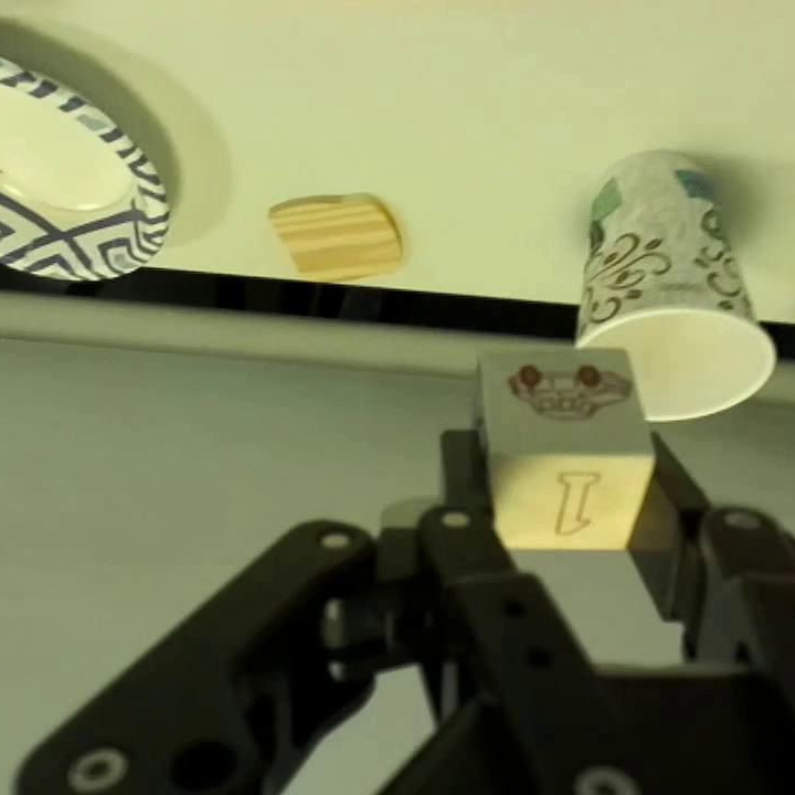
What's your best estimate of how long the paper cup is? My estimate is 0.128 m.
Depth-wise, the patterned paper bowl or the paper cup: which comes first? Going with the paper cup.
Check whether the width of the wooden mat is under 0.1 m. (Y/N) Y
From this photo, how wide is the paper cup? Approximately 0.074 m.
